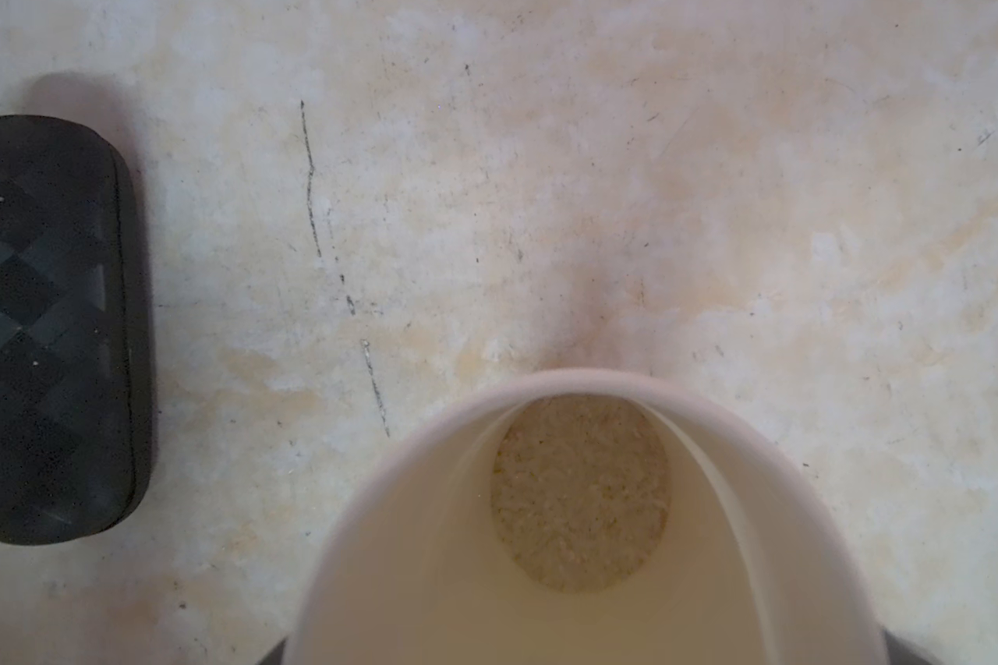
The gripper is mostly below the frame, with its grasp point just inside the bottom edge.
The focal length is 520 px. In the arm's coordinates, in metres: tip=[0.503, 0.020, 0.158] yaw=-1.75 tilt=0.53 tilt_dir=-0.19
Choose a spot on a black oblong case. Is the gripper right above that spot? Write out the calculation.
Black oblong case: pixel (37, 330)
Going straight down, the gripper lands at: (576, 477)
Offset right in the picture ≈ -0.214 m
Offset up in the picture ≈ 0.057 m
Picture right, in the arm's axes = (cos(yaw), sin(yaw)) = (cos(-1.75), sin(-1.75)) = (-0.178, -0.984)
Picture up, in the arm's axes = (-sin(yaw), cos(yaw)) = (0.984, -0.178)
Move = offset right × picture right + offset up × picture up = -0.214 × (-0.178, -0.984) + 0.057 × (0.984, -0.178) = (0.094, 0.200) m
Goal = tip + move = (0.503, 0.020) + (0.094, 0.200) = (0.597, 0.220) m
Distance to move = √(0.094² + 0.200²) = 0.221 m
Lined up (within 0.02 m)? 0.221 ≥ 0.02, so no
